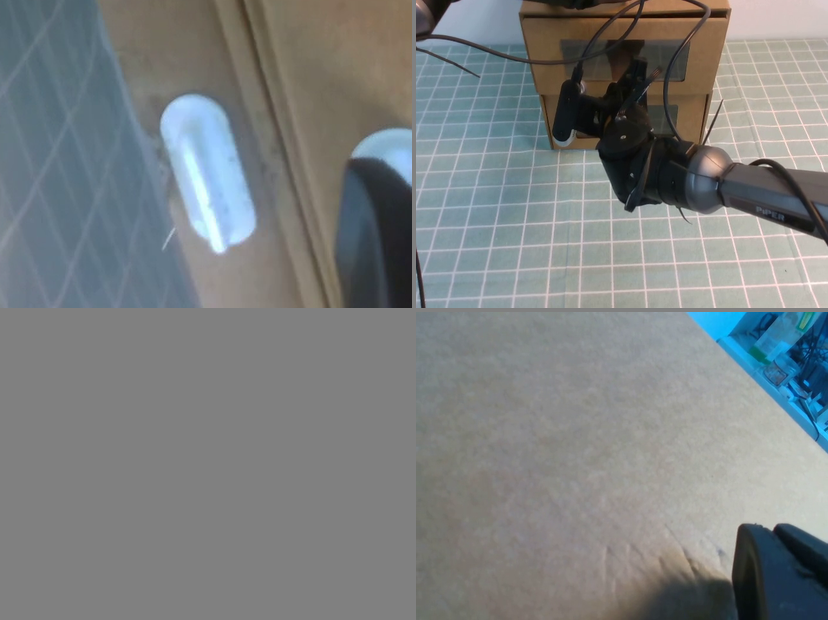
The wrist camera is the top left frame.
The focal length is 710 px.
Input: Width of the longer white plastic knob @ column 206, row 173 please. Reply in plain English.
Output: 0.6 inches
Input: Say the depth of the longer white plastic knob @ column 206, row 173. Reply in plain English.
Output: Looks like 6.5 inches.
